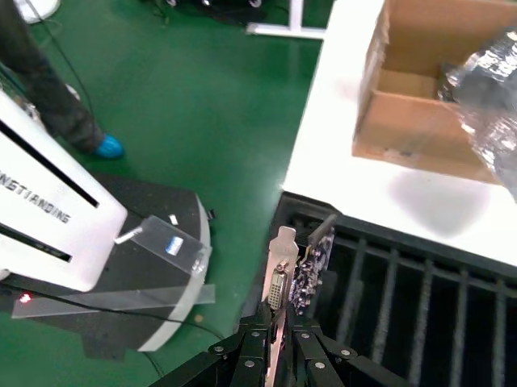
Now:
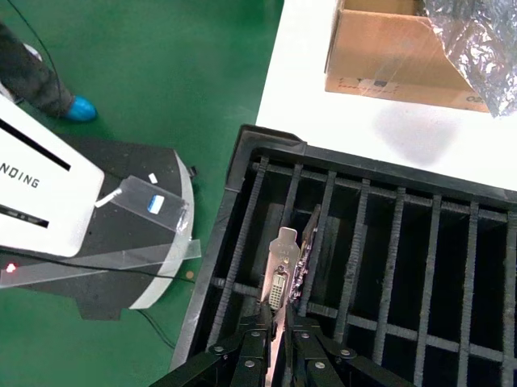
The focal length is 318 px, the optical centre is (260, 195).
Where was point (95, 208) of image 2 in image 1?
[115, 244]
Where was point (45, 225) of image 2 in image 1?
[67, 259]
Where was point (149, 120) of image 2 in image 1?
[172, 161]
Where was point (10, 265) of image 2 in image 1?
[25, 296]
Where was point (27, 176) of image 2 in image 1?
[60, 212]
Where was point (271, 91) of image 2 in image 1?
[301, 153]
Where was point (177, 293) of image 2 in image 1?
[184, 337]
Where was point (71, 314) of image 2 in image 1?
[74, 350]
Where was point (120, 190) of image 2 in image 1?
[141, 229]
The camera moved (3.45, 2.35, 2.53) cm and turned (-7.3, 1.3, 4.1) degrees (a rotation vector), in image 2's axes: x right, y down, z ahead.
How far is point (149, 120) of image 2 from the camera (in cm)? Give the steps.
In image 1: (172, 161)
Lens distortion: small
Corrected for the turn = (172, 161) rotated by (7.3, -1.3, -4.1) degrees = (158, 126)
Disparity in x = 158 - 149 = 9 px, too small to triangulate
Depth by eye ≈ 135.4 cm
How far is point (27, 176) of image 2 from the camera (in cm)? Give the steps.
In image 1: (60, 212)
Lens distortion: small
Corrected for the turn = (60, 212) rotated by (7.3, -1.3, -4.1) degrees = (50, 186)
Disparity in x = 50 - 27 = 23 px
Pixels from centre = 50 - 260 = -210 px
Depth = (focal length · move right - pixels from centre · move ahead) / disparity = (318 · 3.45 - (-210) · 2.53) / 23 = (1097.1 - (-531.3)) / 23 = 1628.4 / 23 = 70.8 cm
